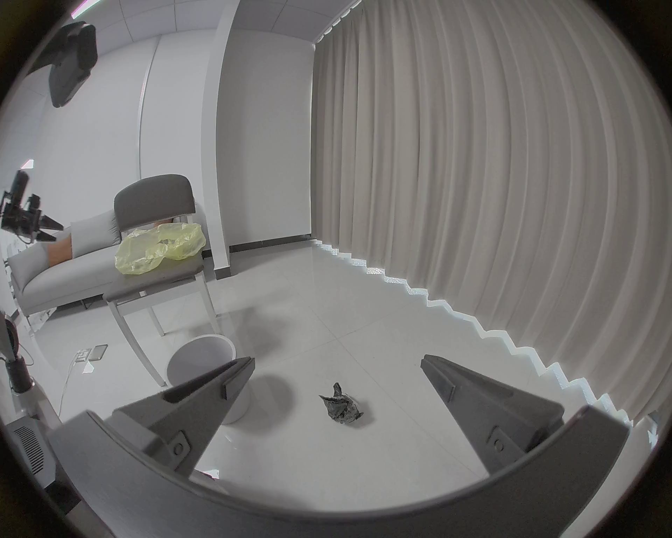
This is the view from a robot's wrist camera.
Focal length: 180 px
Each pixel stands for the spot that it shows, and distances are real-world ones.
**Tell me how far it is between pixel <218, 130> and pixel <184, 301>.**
1.785 m

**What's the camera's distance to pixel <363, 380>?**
0.626 m

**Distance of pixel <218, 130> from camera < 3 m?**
Yes

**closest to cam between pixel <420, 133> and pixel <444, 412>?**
Pixel <444, 412>

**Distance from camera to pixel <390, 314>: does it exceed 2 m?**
No

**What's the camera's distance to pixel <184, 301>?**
1.072 m

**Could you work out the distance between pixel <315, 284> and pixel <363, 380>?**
0.830 m

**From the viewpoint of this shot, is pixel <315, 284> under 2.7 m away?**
Yes

